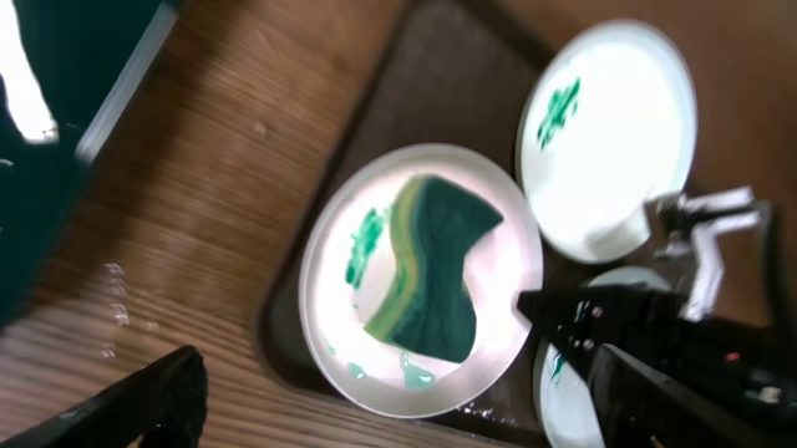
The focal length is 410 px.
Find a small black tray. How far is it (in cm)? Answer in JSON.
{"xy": [466, 60], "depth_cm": 29.2}
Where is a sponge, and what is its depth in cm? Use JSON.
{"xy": [421, 321], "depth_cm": 25.0}
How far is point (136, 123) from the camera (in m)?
0.21
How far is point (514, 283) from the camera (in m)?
0.31
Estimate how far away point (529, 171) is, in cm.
30.8
